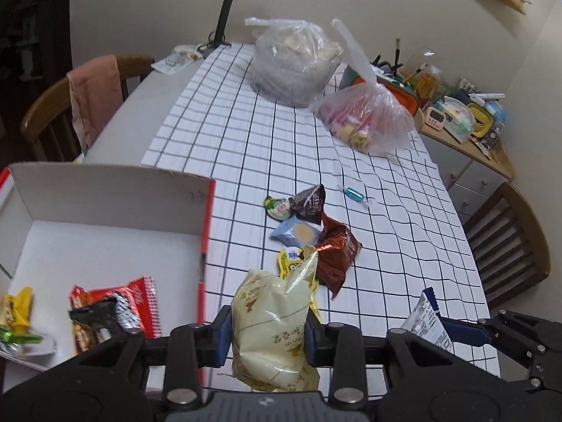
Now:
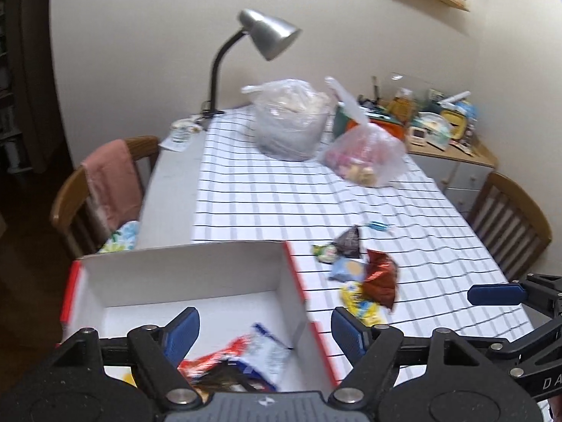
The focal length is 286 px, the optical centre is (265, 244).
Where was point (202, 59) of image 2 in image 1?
out of view
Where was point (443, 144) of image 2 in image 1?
[460, 136]
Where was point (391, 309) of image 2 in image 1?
[334, 294]
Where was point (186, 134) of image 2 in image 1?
[182, 59]
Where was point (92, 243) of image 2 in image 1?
[62, 156]
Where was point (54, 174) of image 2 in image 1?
hidden
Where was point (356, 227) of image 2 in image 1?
[322, 188]
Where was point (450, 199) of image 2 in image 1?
[450, 194]
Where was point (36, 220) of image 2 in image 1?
hidden
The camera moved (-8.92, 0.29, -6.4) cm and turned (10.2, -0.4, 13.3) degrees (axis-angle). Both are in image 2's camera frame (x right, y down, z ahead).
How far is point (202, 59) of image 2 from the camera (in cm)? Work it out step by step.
Same point in image 1: out of view, so can't triangulate
Depth by eye ≈ 83.7 cm
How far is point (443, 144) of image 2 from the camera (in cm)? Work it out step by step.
Same point in image 1: (460, 136)
Lens distortion: too large to triangulate
Depth by eye ≈ 91.7 cm
